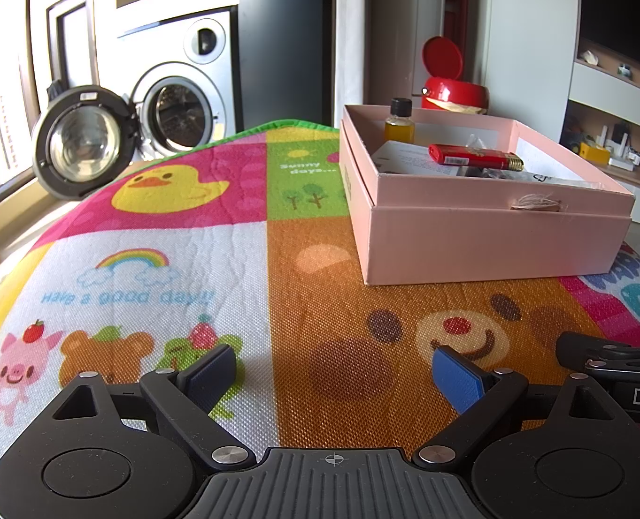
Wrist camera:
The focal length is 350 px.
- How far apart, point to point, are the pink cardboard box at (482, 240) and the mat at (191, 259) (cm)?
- 18.2 cm
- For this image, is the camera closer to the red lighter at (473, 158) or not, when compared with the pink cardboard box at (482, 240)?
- no
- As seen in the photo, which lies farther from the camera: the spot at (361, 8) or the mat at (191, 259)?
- the spot at (361, 8)
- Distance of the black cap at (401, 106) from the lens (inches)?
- 11.4 in
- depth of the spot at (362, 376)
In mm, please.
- 150 mm
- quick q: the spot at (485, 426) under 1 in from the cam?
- no
